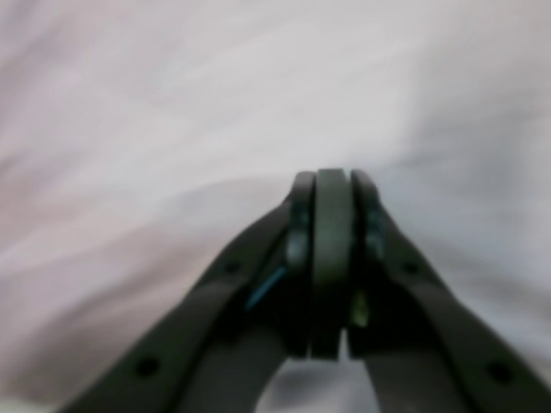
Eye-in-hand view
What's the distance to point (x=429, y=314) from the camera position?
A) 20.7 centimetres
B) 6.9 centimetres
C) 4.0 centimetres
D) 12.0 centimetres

B)

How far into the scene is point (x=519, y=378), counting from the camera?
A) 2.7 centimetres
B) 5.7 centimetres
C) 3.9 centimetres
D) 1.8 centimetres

B)

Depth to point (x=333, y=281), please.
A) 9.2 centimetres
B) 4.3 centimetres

A)

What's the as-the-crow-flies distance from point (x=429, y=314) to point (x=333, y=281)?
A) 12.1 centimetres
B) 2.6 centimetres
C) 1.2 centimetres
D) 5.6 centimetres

B)

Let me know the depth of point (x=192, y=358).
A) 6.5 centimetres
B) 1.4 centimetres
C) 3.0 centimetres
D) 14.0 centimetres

A)

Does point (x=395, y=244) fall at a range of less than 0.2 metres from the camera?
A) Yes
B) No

A)

